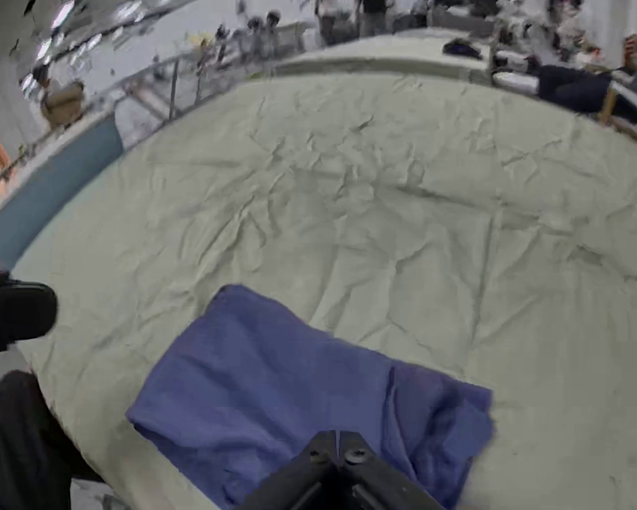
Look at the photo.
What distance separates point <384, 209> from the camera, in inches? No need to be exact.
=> 14 inches
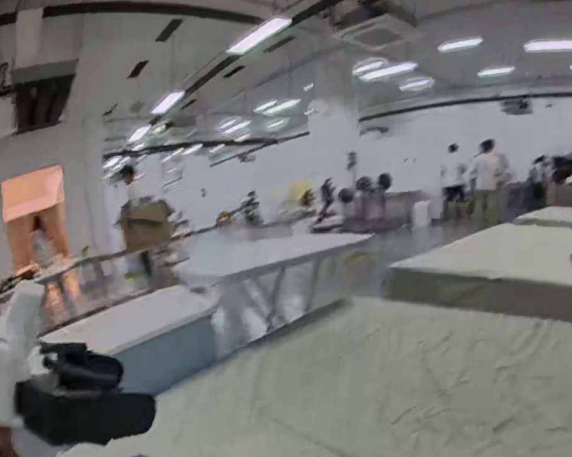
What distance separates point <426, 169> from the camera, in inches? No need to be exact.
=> 279 inches
